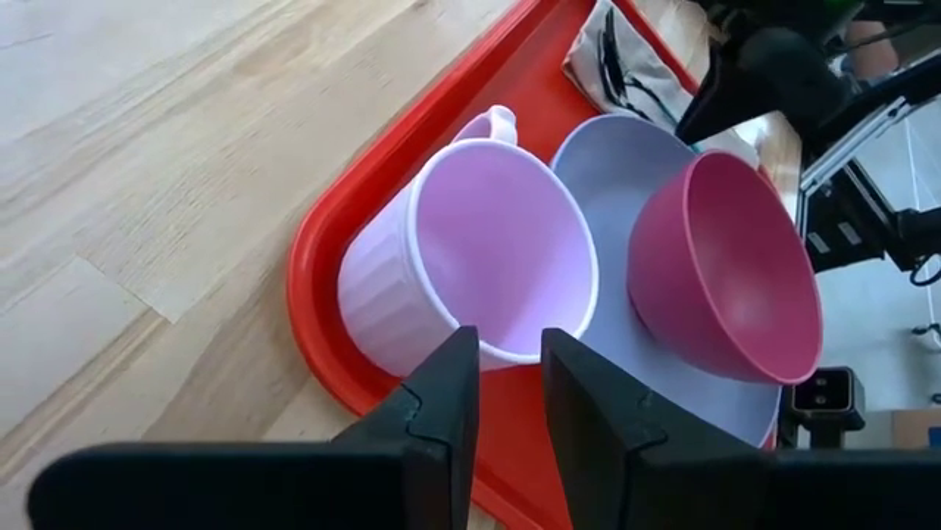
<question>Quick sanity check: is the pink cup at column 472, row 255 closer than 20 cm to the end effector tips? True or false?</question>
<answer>true</answer>
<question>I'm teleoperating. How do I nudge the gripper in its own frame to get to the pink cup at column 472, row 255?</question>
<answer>left by 1.1 cm; down by 2.3 cm; forward by 13.9 cm</answer>
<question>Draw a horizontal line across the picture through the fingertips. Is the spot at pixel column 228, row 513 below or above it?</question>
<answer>below</answer>
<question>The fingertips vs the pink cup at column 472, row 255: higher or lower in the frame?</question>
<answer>lower</answer>
